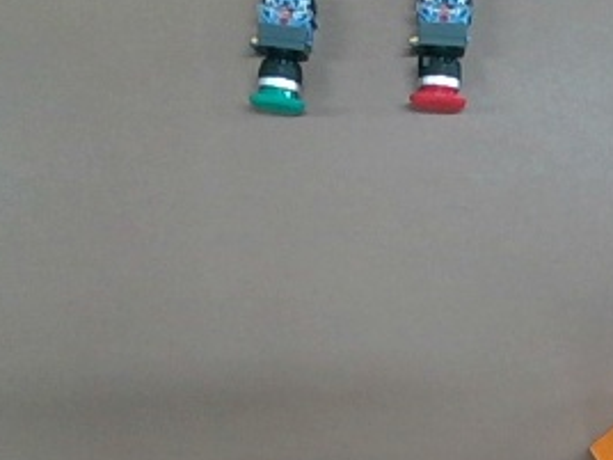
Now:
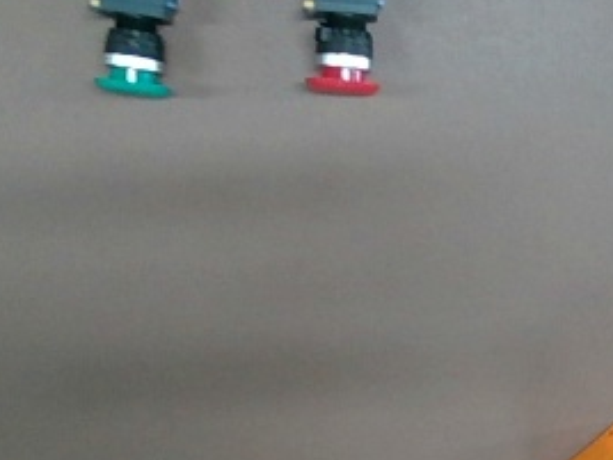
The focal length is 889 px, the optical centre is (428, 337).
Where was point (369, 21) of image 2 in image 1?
[459, 54]
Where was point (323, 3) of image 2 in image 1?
[425, 39]
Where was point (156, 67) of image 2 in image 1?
[296, 88]
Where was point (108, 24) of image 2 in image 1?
[261, 59]
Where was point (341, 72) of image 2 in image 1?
[437, 89]
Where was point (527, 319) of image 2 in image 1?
[584, 294]
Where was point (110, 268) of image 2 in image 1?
[249, 250]
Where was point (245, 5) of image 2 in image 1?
[364, 46]
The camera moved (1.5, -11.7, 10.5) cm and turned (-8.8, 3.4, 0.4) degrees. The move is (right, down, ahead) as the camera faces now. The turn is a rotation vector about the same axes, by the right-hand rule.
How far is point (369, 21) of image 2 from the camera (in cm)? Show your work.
Match in image 1: (459, 54)
Lens distortion: small
With the camera's turn undone = (459, 54) rotated by (8.8, -3.4, -0.4) degrees = (404, -105)
Parallax in y = -105 - 21 = -126 px
Pixels from centre = -105 - 337 = -442 px
Depth = (focal length * move down - pixels from centre * move ahead) / parallax = (889 * (-11.7) - (-442) * 10.5) / (-126) = (-10401.3 - (-4641)) / (-126) = -5760.3 / (-126) = 45.7 cm
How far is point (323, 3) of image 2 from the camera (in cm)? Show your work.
Match in image 1: (425, 39)
Lens distortion: small
With the camera's turn undone = (425, 39) rotated by (8.8, -3.4, -0.4) degrees = (367, -123)
Parallax in y = -123 - 3 = -126 px
Pixels from centre = -123 - 337 = -460 px
Depth = (focal length * move down - pixels from centre * move ahead) / parallax = (889 * (-11.7) - (-460) * 10.5) / (-126) = (-10401.3 - (-4830)) / (-126) = -5571.3 / (-126) = 44.2 cm
